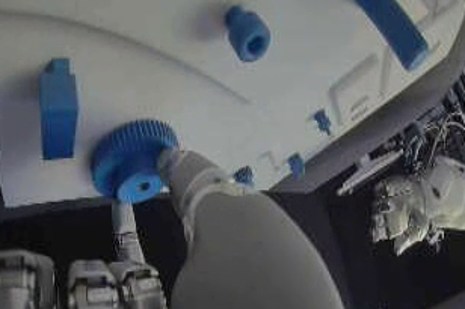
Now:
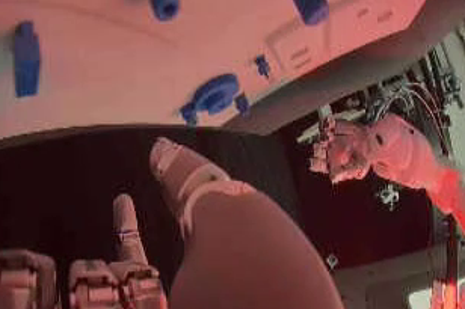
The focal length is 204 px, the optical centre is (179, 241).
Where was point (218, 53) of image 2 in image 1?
[282, 109]
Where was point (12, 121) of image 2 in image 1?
[45, 186]
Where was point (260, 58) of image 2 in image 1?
[320, 112]
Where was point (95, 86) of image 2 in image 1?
hidden
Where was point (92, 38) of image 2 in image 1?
[145, 85]
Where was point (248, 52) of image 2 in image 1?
[311, 105]
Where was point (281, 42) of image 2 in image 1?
[344, 93]
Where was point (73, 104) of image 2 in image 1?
hidden
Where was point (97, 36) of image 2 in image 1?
[151, 83]
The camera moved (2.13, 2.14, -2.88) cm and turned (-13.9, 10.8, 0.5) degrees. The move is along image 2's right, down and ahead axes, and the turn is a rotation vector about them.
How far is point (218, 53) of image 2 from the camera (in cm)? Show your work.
Same point in image 1: (282, 109)
Lens distortion: too large to triangulate
Depth ≈ 15.7 cm
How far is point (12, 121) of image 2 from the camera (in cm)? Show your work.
Same point in image 1: (45, 186)
Lens distortion: too large to triangulate
Depth ≈ 11.2 cm
